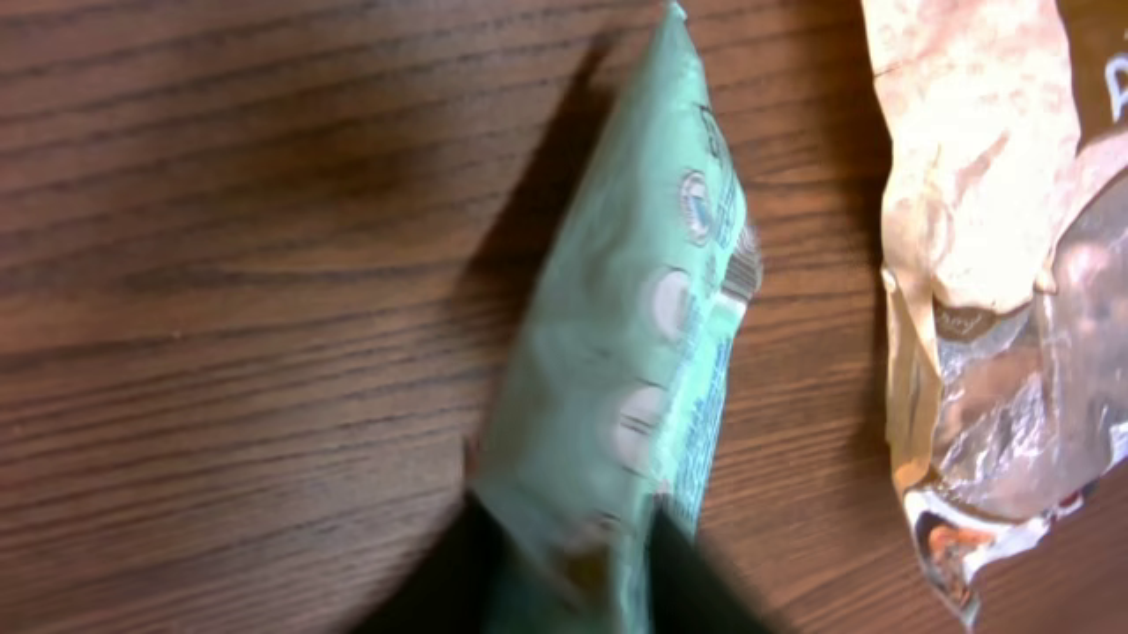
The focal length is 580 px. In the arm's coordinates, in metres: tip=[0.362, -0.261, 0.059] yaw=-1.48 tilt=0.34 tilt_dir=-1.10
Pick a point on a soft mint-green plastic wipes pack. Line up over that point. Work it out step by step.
Soft mint-green plastic wipes pack: pixel (605, 425)
Going straight down, the gripper lands at: (487, 365)
Error right in the picture ≈ 0.002 m
Error up in the picture ≈ 0.024 m (as if seen from straight overhead; perspective puts the point's pixel below the landing spot)
Picture right, in the arm's axes = (cos(yaw), sin(yaw)) = (cos(-1.48), sin(-1.48)) = (0.091, -0.996)
Picture up, in the arm's axes = (-sin(yaw), cos(yaw)) = (0.996, 0.091)
Move = error right × picture right + error up × picture up = 0.002 × (0.091, -0.996) + 0.024 × (0.996, 0.091) = (0.024, 0.000) m
Goal = tip + move = (0.362, -0.261) + (0.024, 0.000) = (0.386, -0.261) m
Distance to move = √(0.024² + 0.000²) = 0.024 m
Lined up before moving (within 0.02 m)? 0.024 ≥ 0.02, so no
